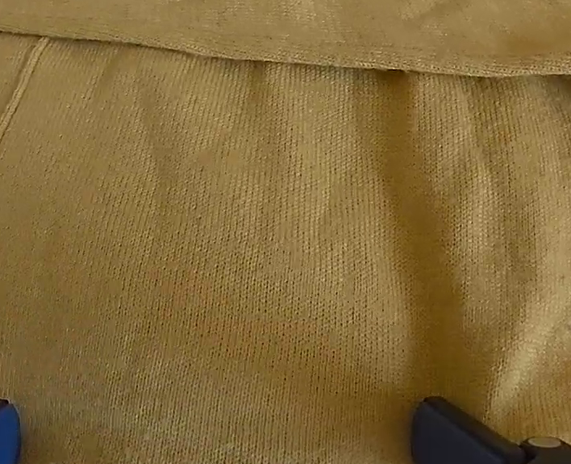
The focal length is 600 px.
How far off is the point at (543, 359) from whoever took this picture in centimetres? Tell me briefly.

I'd estimate 13.0 centimetres.

Is it the point at (326, 172) or the point at (60, 401) that's farther from the camera? Tell me briefly.

The point at (326, 172) is further.

I'd like the distance from the camera to the point at (401, 123). Answer in centimetres. Tell me briefly.

15.3 centimetres.

Please report the distance between the lens and the point at (432, 353). Answer in centimetres. Tell me briefly.

Roughly 13.4 centimetres from the viewpoint.

Distance of the point at (52, 452) from the lens in centimetres? Tell me briefly.

It's 12.4 centimetres away.

Compute the norm of the vector from the point at (52, 452) to the point at (543, 359). Answer in centimetres. Tell me briefly.

It's about 11.7 centimetres.

